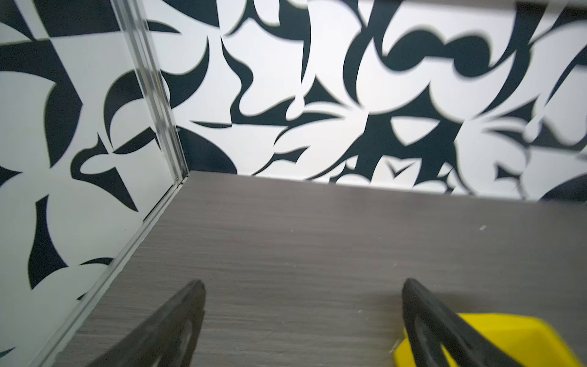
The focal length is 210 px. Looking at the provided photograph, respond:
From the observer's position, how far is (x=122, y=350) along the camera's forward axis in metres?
0.058

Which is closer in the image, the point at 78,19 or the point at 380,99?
the point at 78,19

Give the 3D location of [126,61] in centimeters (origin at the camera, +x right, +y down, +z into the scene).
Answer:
(-33.0, -21.9, 40.1)

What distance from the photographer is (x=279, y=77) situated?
46.0 centimetres

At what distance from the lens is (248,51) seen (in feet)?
1.426

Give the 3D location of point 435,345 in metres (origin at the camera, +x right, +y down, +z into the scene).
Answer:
(0.053, 0.058, 0.077)

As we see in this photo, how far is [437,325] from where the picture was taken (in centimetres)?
7.1

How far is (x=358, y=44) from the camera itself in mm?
424

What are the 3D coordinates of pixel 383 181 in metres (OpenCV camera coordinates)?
(0.260, 0.001, 0.601)

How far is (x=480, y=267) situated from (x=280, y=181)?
1.441 ft

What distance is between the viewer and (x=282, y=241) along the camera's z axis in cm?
39.4

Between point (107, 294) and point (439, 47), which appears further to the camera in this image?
point (439, 47)

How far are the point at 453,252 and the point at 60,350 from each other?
621 millimetres

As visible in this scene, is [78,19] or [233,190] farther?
[233,190]

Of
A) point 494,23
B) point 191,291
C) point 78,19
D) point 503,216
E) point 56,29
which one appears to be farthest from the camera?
point 503,216

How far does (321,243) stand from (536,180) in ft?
2.229

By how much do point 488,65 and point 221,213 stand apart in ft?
2.111

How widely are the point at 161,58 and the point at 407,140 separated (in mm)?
610

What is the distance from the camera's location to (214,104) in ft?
1.622

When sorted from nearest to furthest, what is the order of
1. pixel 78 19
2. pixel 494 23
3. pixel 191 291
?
pixel 191 291
pixel 78 19
pixel 494 23

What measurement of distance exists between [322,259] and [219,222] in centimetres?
21.8

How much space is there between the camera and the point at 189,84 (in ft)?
1.545

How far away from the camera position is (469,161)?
562 millimetres
